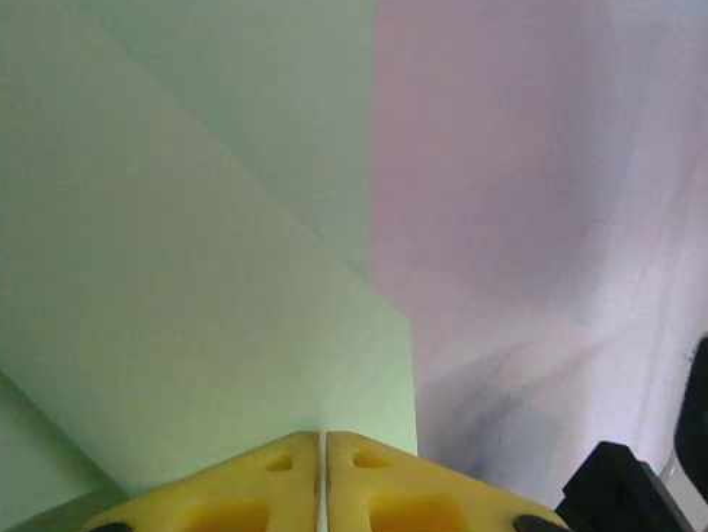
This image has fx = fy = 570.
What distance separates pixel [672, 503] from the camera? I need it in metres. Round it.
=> Roughly 0.16 m
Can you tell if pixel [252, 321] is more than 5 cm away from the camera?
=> Yes
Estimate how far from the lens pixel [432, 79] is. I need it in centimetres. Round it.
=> Roughly 11 cm
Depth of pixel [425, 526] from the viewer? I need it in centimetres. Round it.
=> Roughly 7 cm
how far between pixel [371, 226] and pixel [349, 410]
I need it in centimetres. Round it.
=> Roughly 3 cm
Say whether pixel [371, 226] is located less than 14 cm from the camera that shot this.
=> Yes
